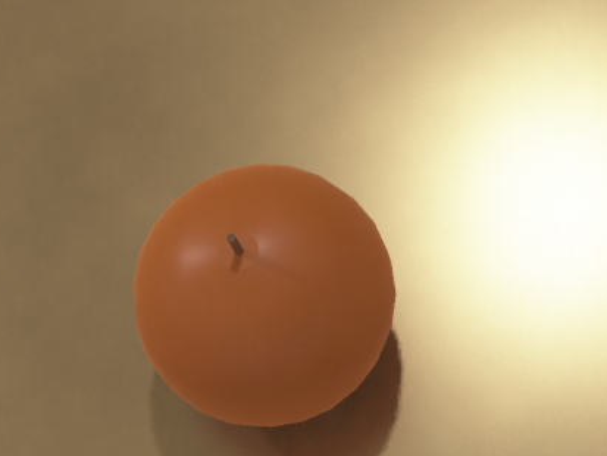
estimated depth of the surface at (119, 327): 20 inches
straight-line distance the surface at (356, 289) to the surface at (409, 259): 3 inches
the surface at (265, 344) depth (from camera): 16 inches
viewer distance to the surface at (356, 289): 17 inches
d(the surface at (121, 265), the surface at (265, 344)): 4 inches
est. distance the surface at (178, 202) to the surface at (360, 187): 3 inches
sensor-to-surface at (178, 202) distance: 17 inches
